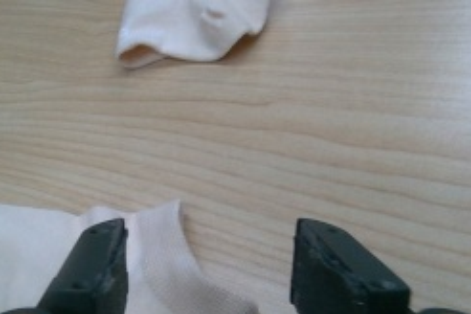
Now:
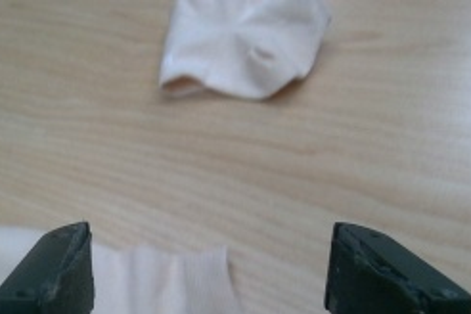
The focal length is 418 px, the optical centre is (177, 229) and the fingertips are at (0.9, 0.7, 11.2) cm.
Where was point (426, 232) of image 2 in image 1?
[376, 166]
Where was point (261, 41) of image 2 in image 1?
[213, 3]
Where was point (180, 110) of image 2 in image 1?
[139, 79]
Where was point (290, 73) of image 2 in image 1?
[240, 30]
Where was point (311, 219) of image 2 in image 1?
[264, 165]
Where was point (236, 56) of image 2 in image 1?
[190, 20]
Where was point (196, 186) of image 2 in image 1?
[153, 148]
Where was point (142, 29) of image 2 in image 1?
[104, 8]
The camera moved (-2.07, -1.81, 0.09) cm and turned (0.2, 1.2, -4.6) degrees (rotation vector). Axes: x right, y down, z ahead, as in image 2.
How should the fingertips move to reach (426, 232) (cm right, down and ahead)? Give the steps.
Match in image 1: (376, 166)
Lens distortion: small
Corrected for the turn = (376, 166) rotated by (-0.2, -1.2, 4.6) degrees = (370, 184)
Disparity in x = 370 − 426 = -56 px
Pixels from centre = 370 − 177 = 193 px
Depth = (focal length × move right − pixels from centre × move ahead) ÷ disparity = (418 × (-2.07) − 193 × 0.09) ÷ (-56) = (-865.26 − 17.37) ÷ (-56) = -882.63 ÷ (-56) = 15.8 cm
Right of the camera = (x − centre x) × depth ÷ focal length = (426 − 177) × 15.8 ÷ 418 = 9.4 cm
Down from the camera = (y − centre y) × depth ÷ focal length = (232 − 229) × 15.8 ÷ 418 = 0.1 cm
From the fingertips = (right, down, depth) − fingertips = (9.4, 0.1, 15.8) − (0.9, 0.7, 11.2) = (8.5, -0.6, 4.6) cm
Would closing now pinch that exact spot? no
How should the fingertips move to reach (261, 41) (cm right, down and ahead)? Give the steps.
Match in image 1: (213, 3)
Lens distortion: small
Corrected for the turn = (213, 3) rotated by (-0.2, -1.2, 4.6) degrees = (222, 9)
Disparity in x = 222 − 261 = -39 px
Pixels from centre = 222 − 177 = 45 px
Depth = (focal length × move right − pixels from centre × move ahead) ÷ disparity = (418 × (-2.07) − 45 × 0.09) ÷ (-39) = (-865.26 − 4.05) ÷ (-39) = -869.31 ÷ (-39) = 22.3 cm
Right of the camera = (x − centre x) × depth ÷ focal length = (261 − 177) × 22.3 ÷ 418 = 4.5 cm
Down from the camera = (y − centre y) × depth ÷ focal length = (41 − 229) × 22.3 ÷ 418 = -10.0 cm
From the fingertips = (right, down, depth) − fingertips = (4.5, -10.0, 22.3) − (0.9, 0.7, 11.2) = (3.6, -10.7, 11.1) cm
Would closing now pinch that exact spot? no
